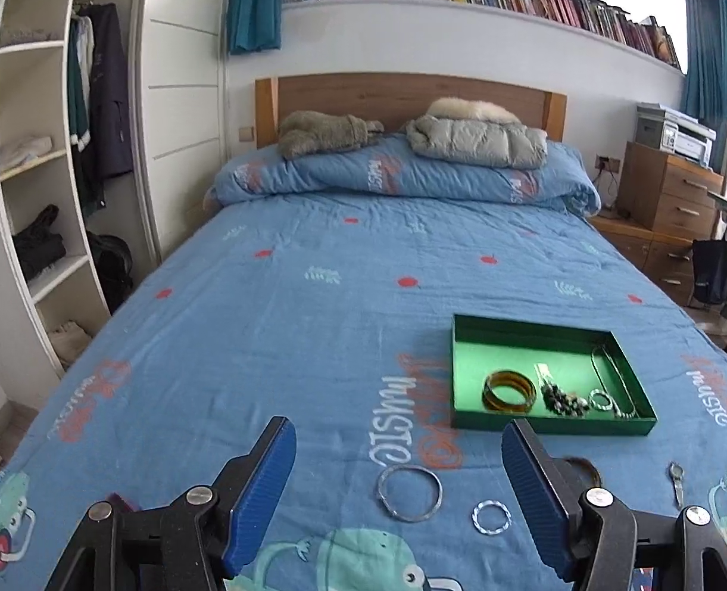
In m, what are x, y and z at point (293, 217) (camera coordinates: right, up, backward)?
(-0.230, 0.257, -1.171)

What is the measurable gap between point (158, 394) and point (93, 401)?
0.452 feet

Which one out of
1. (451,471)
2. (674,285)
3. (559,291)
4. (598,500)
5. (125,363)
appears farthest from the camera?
(674,285)

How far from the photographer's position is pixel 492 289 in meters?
0.739

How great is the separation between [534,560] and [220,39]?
2.255 meters

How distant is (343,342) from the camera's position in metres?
0.585

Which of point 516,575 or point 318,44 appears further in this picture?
point 318,44

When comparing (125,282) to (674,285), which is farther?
(674,285)

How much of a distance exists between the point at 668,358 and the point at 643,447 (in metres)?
0.277

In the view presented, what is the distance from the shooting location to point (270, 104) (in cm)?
165.6

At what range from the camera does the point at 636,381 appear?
0.435 m

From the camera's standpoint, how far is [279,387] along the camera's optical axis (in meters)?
0.497

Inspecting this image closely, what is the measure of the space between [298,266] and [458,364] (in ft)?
1.494

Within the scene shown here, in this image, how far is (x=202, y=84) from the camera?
1.466 m

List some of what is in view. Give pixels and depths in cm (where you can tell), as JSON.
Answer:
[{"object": "green tray", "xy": [509, 336], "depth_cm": 58.2}, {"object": "dark beaded bracelet", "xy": [566, 401]}, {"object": "large silver bangle", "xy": [409, 493]}, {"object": "bed", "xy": [271, 324], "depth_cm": 63.2}, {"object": "small twisted silver ring", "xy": [492, 517]}, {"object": "thin chain", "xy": [608, 370]}]

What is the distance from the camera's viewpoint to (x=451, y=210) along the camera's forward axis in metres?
1.244

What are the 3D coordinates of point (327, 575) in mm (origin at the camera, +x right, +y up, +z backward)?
(-42, -266, -276)

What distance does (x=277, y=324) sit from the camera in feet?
2.073
